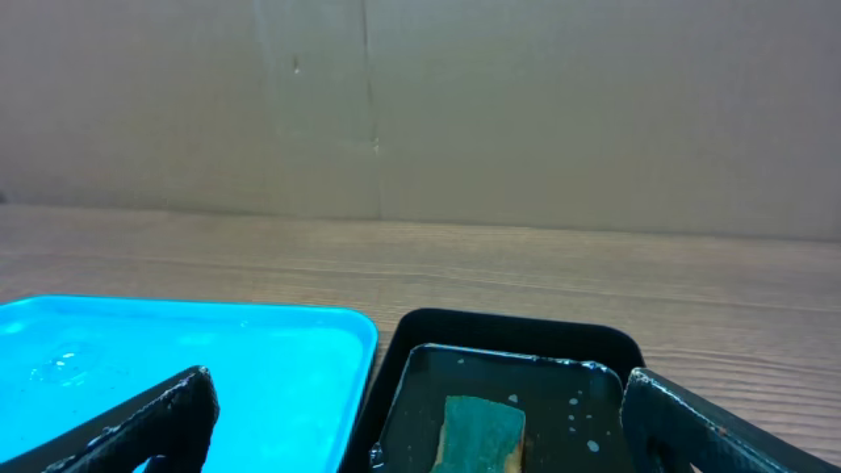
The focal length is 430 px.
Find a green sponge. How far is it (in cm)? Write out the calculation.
Pixel: (480, 442)
Edge pixels: (440, 433), (522, 441)
Size in the image = sqrt((522 - 440)^2 + (441 - 433)^2) = 82 px
True size ≈ 5.2 cm
Distance from the camera = focal length * true size / size in the image = 430 * 5.2 / 82 = 27.3 cm
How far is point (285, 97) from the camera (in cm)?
60.3
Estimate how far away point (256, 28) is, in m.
0.566
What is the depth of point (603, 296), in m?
0.456
